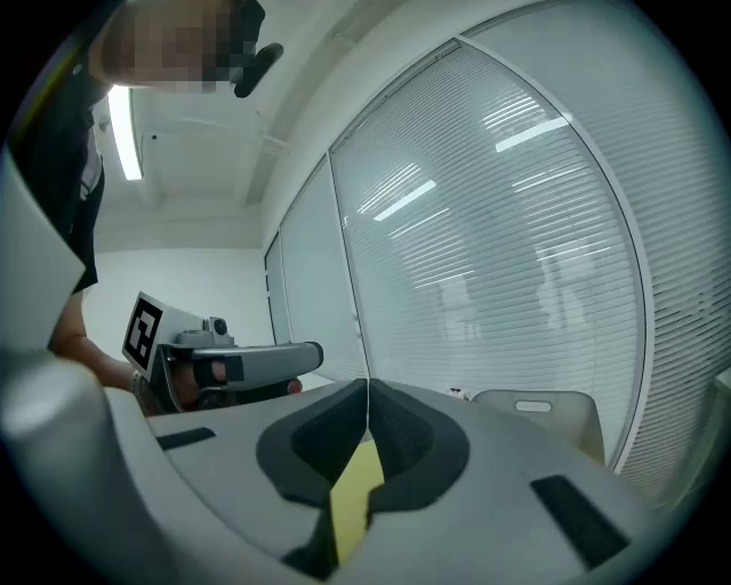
Input: What's the camera depth reading for the spot at pixel x=466, y=338? I need it in m. Roughly is fine.
Output: 0.5
Input: Which sits in front relative to the camera, the spot at pixel x=298, y=272 or the spot at pixel x=322, y=241?
Output: spot at pixel x=322, y=241
Input: how far between the spot at pixel x=328, y=256 and the spot at pixel x=298, y=272
I need it in m. Roughly is fine.
Output: 0.5
Input: Please give distance of the spot at pixel x=267, y=161 from the spot at pixel x=466, y=338. I need it in m. Roughly is fine.
Output: 3.0
Input: Distance, the spot at pixel x=263, y=318 to the spot at pixel x=322, y=241? I need it in m. Roughly is fine.
Output: 1.9
Input: Of the spot at pixel x=267, y=161 and the spot at pixel x=328, y=256, which has the smaller depth?
Output: spot at pixel x=328, y=256
Input: Now determine: the spot at pixel x=263, y=318 or the spot at pixel x=278, y=210, which is farther from the camera?
Output: spot at pixel x=263, y=318
